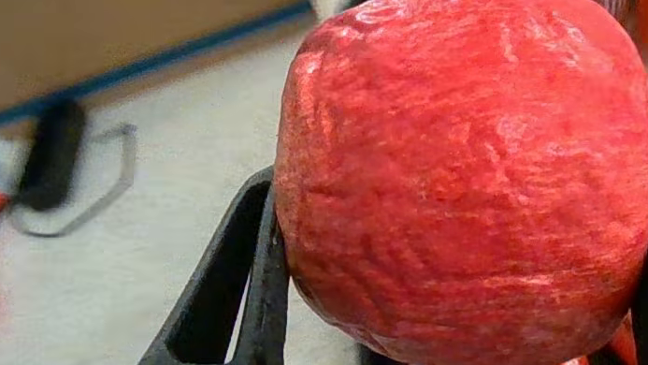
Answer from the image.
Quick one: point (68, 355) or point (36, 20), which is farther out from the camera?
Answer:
point (36, 20)
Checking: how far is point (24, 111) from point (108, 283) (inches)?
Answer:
approx. 7.9 inches
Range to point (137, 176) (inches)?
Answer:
approx. 17.2 inches
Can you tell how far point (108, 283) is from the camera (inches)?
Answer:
approx. 14.9 inches
